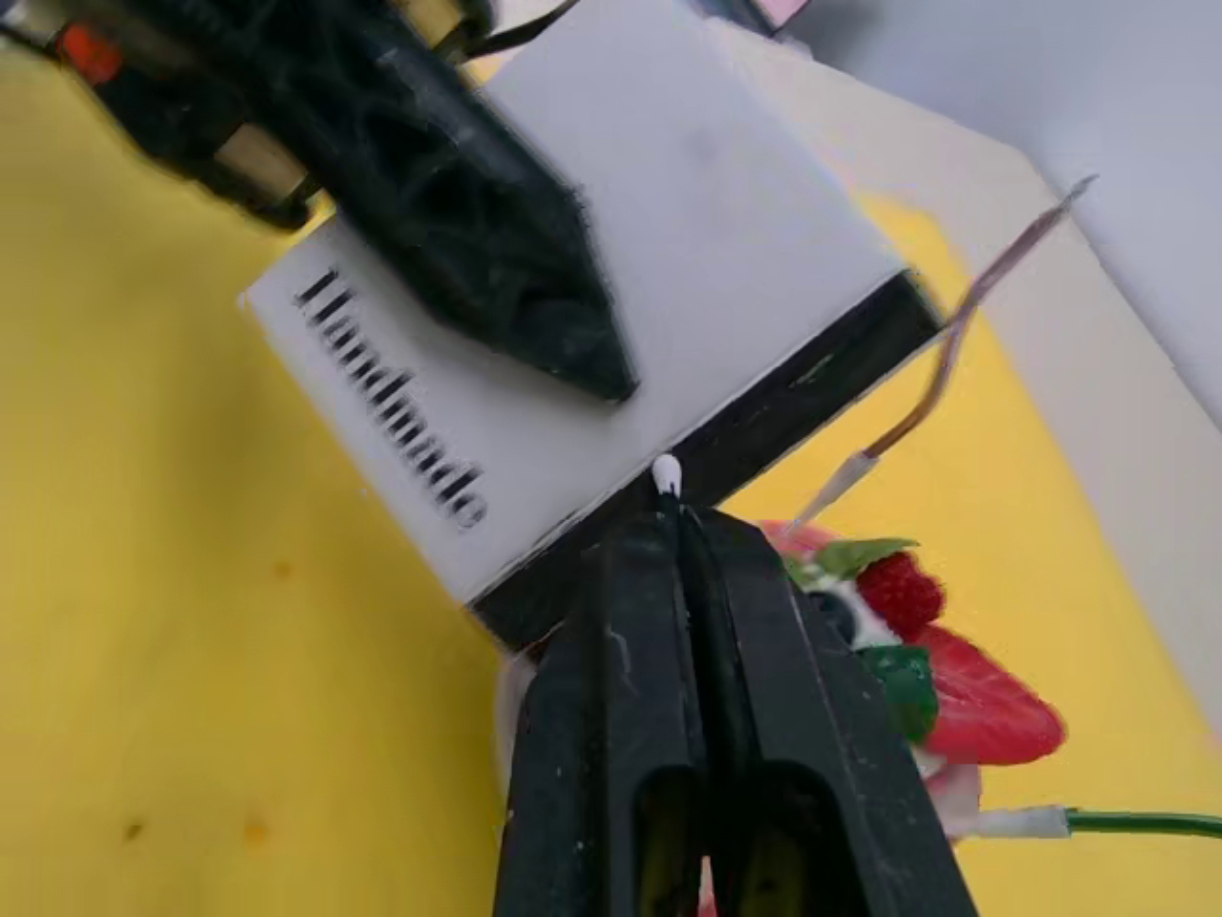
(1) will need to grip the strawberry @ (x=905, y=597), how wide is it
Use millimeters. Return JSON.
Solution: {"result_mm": 17}
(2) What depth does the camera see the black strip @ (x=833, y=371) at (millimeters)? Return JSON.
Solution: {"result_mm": 106}
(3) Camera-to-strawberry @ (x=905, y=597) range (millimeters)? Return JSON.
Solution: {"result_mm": 159}
